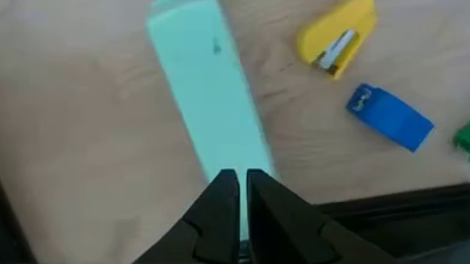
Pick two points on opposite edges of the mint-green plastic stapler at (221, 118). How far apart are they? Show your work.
Actual size ≈ 2.8 cm
Opposite edges: (188, 130), (256, 107)
Size in the image = √((256 − 188)² + (130 − 107)²) = 72 px
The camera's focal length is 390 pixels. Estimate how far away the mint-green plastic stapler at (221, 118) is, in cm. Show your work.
Distance from the camera = focal length × actual size ÷ size in the image = 390 × 2.8 ÷ 72 = 15.2 cm
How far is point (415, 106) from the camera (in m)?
0.200
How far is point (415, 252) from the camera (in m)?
0.169
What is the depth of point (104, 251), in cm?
22.5
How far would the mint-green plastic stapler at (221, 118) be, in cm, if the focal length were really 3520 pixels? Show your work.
Distance from the camera = focal length × actual size ÷ size in the image = 3520 × 2.8 ÷ 72 = 136.9 cm
